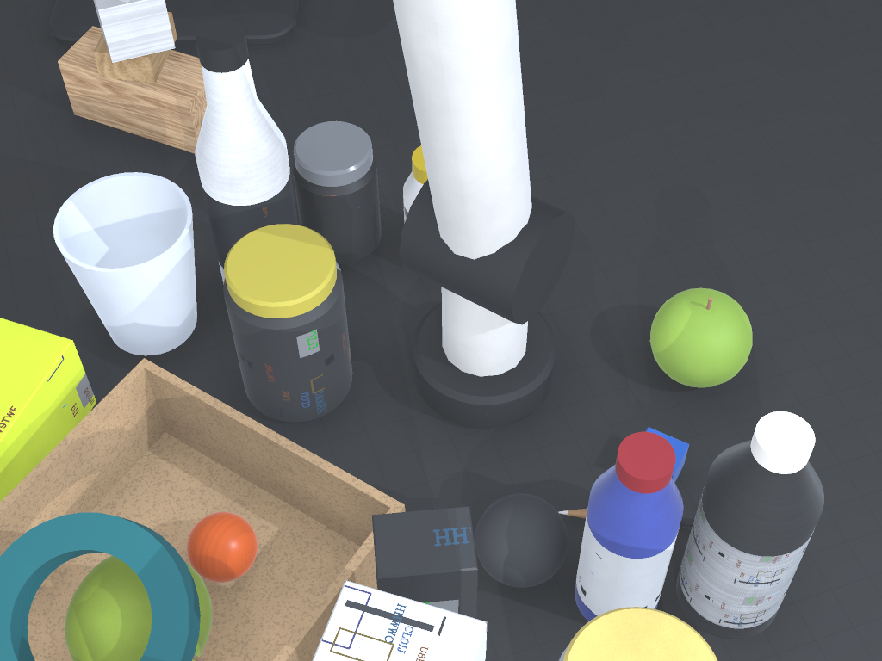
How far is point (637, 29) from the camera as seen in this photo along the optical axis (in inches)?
43.95

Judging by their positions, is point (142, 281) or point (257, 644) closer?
point (257, 644)

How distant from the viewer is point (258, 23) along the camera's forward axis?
1.110 metres

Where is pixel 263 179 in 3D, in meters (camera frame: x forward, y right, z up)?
(0.812, -0.115, 0.098)

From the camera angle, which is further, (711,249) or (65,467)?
(711,249)

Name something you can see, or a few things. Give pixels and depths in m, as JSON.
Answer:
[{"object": "jar", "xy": [338, 188], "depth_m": 0.880}]

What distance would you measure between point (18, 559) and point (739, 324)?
1.547 feet

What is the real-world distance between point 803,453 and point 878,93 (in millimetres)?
538

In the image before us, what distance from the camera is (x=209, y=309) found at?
0.918 m

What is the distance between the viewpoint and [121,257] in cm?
89.8

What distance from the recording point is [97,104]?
1.028 metres

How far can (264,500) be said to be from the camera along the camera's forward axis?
81.2cm

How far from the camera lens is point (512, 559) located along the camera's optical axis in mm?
737

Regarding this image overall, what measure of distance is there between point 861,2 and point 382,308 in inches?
21.93

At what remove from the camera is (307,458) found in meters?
0.747

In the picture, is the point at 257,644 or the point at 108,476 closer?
the point at 257,644

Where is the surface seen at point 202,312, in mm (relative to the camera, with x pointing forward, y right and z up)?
(916, -174, 13)

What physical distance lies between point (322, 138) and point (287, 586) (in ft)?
1.038
